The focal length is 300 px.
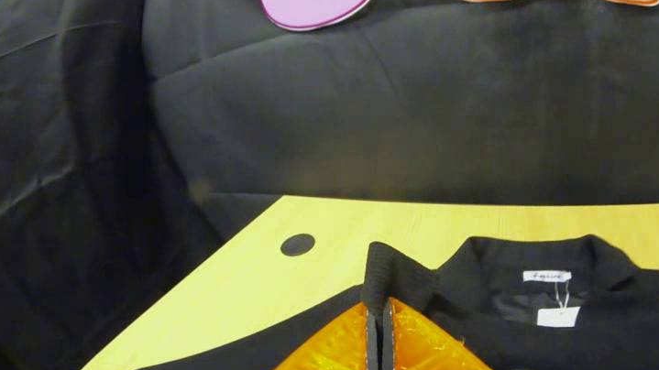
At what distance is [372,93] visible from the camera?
0.455 m

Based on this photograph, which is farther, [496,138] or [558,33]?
[496,138]

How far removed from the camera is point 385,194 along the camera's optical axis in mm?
536

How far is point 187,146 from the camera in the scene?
2.206 ft

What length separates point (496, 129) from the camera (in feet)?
1.280

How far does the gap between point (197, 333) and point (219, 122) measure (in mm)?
469

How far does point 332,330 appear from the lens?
107 millimetres

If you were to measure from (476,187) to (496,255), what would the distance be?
196 mm

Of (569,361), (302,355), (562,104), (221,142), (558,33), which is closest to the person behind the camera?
(302,355)

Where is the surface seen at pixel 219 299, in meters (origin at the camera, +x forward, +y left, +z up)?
(0.336, 0.143, -0.160)

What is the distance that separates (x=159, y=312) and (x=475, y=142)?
537 millimetres

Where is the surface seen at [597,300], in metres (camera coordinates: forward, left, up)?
(0.170, -0.235, -0.118)

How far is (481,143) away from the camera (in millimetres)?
411

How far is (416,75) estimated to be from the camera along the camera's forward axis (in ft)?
1.345

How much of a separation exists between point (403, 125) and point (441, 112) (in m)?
0.066

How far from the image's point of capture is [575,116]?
1.038ft

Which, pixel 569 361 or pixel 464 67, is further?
pixel 464 67

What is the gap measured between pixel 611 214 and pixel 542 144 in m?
0.166

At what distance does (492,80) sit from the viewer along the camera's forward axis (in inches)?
14.12

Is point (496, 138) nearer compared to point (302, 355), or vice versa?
point (302, 355)

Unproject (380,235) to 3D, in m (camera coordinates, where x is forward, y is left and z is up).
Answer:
(0.407, -0.070, -0.079)

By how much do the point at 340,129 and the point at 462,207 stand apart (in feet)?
0.816

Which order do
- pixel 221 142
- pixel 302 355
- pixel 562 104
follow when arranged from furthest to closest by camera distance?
pixel 221 142, pixel 562 104, pixel 302 355
